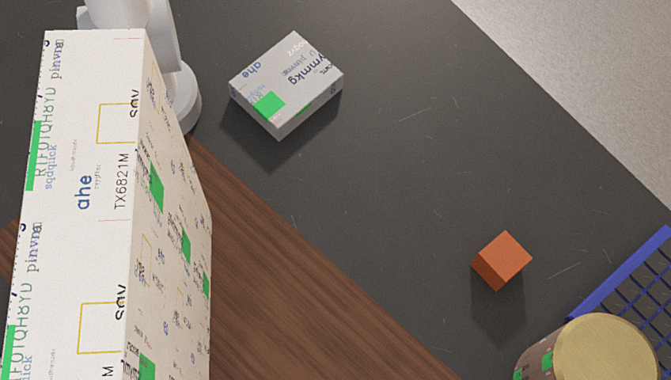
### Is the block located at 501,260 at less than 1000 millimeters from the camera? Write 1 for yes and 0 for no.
1

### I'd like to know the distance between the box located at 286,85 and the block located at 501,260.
~250 millimeters

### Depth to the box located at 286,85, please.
Roughly 651 millimeters.

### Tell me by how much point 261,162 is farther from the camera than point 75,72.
by 292 millimeters

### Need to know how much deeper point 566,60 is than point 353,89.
Around 784 millimeters deeper.

